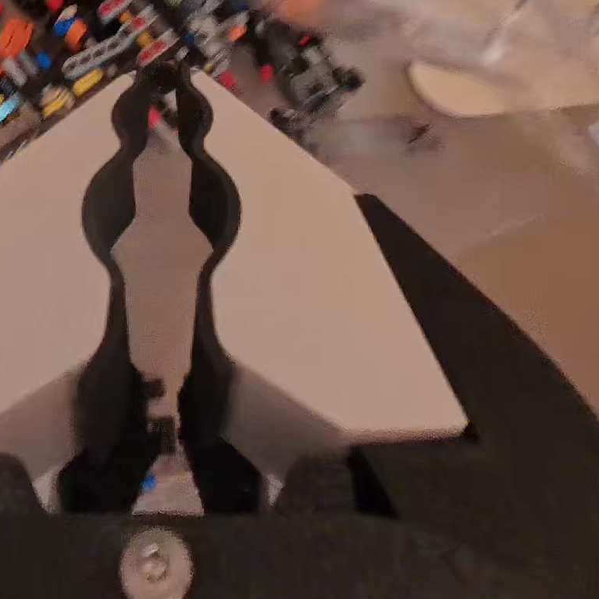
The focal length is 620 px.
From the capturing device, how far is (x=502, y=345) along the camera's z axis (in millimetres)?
83

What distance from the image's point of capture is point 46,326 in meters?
0.073

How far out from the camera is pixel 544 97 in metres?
0.371

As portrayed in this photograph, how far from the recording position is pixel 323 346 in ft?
0.256

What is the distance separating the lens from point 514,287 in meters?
0.366

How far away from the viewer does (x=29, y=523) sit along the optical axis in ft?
0.181

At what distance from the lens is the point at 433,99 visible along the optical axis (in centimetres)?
35.6

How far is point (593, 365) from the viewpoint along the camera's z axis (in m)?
0.374

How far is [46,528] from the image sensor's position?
0.055m
